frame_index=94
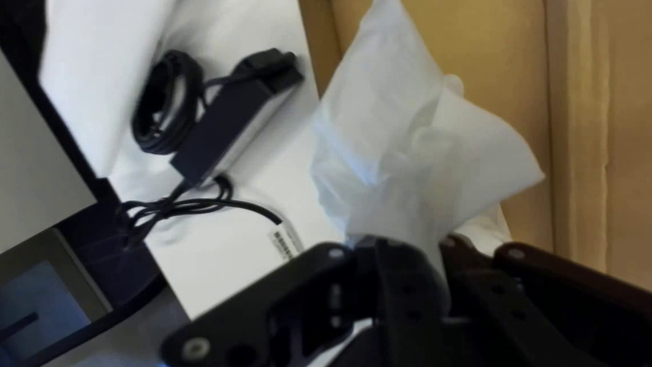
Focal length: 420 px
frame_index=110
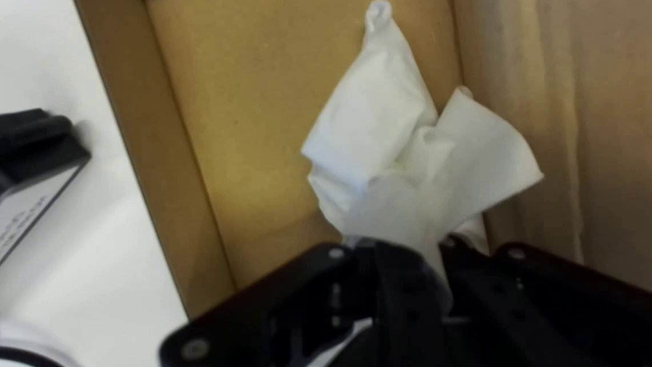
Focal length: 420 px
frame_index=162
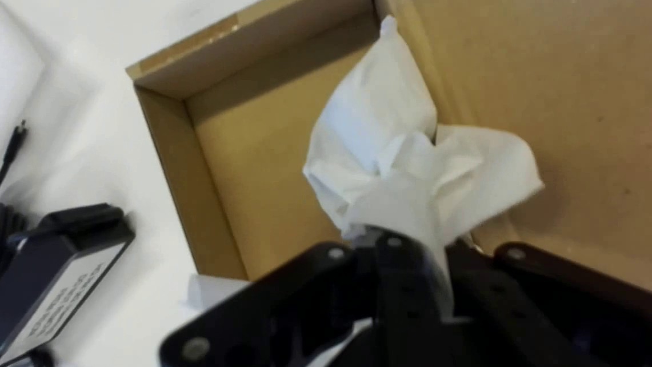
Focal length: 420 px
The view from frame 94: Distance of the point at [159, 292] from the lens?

About 0.677 m from the camera.

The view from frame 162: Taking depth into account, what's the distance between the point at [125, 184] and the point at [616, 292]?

Just about 0.253 m.

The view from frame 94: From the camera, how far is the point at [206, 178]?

It's about 0.288 m away.

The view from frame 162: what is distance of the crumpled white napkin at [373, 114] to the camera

I'd estimate 0.151 m.

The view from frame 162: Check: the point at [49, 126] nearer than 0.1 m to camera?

No.

